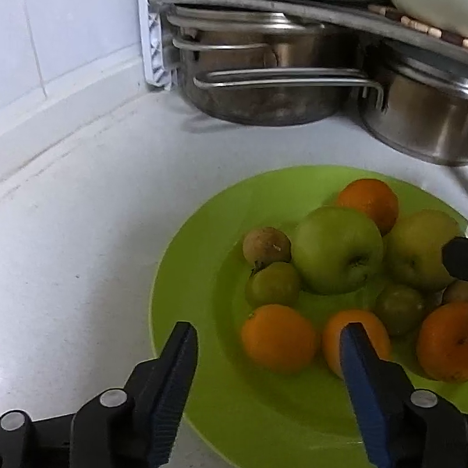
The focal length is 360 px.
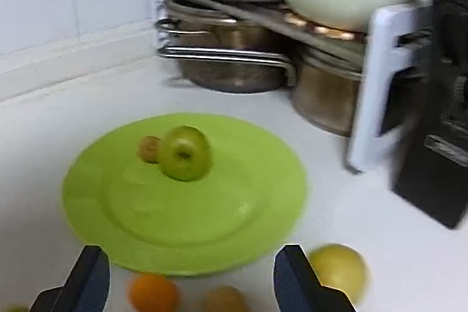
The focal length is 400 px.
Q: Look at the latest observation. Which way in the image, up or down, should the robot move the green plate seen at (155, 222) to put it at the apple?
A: up
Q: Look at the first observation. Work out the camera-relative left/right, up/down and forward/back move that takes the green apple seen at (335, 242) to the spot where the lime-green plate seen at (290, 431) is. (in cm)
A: left by 2.4, down by 8.4 and back by 3.3
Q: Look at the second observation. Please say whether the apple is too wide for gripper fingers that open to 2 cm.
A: Yes
